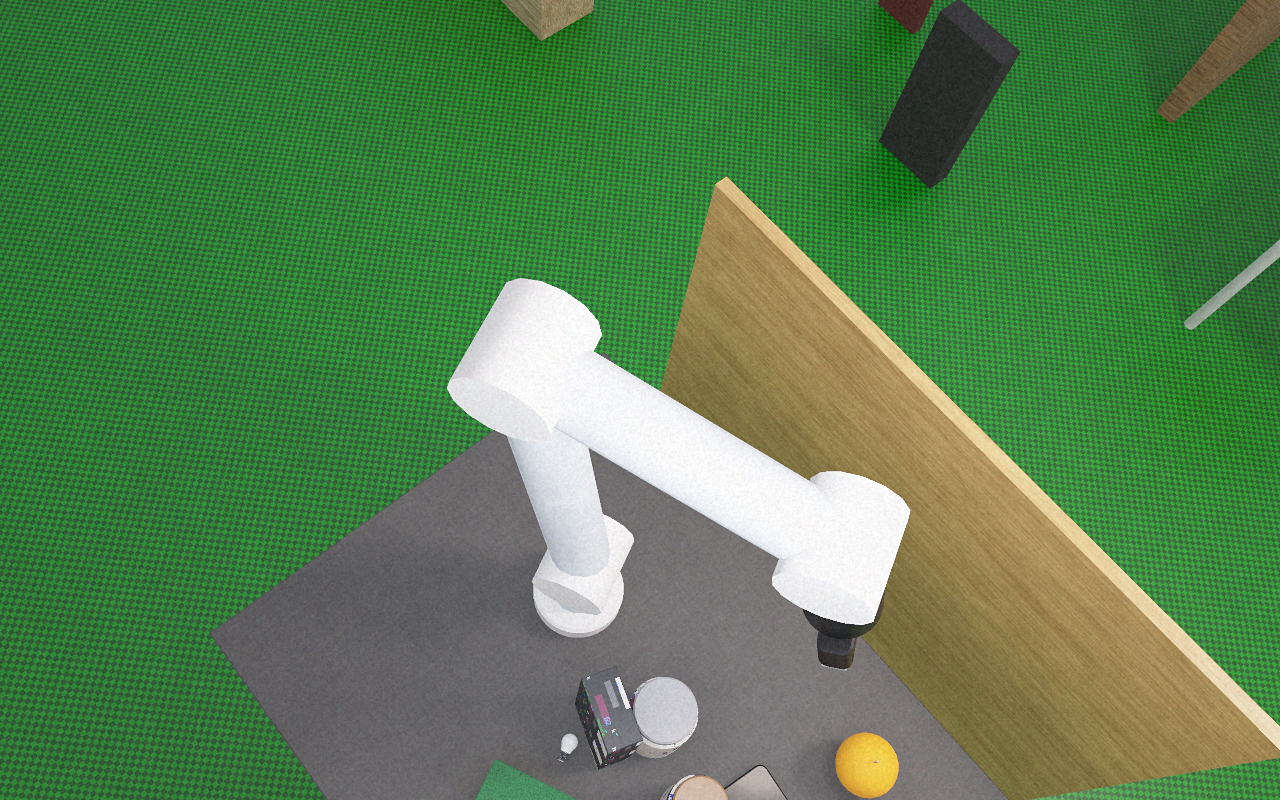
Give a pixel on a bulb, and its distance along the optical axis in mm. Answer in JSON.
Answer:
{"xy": [567, 747], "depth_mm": 1281}

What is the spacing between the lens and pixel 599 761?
1239mm

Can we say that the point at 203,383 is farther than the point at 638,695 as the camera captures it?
Yes

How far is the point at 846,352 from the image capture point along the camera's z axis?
1348 millimetres

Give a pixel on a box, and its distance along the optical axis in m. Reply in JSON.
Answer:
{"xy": [607, 718], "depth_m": 1.144}

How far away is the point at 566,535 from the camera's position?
3.509 feet

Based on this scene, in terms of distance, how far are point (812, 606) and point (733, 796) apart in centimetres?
50.8

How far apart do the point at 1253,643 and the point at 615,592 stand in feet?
5.567

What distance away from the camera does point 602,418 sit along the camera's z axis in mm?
806

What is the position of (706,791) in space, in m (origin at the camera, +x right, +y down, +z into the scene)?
(0.073, 0.428, 1.172)

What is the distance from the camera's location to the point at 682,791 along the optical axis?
1169mm

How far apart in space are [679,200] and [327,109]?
35.61 inches

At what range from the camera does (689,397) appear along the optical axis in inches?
72.38

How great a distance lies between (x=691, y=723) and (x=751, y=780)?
0.153 m

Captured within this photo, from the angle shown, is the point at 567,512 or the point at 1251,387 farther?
the point at 1251,387

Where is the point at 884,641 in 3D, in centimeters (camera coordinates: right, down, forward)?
(40.9, 40.4, 179.2)

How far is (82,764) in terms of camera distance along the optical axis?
2002 mm

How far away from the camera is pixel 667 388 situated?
1894 millimetres

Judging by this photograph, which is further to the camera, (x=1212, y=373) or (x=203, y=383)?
(x=1212, y=373)
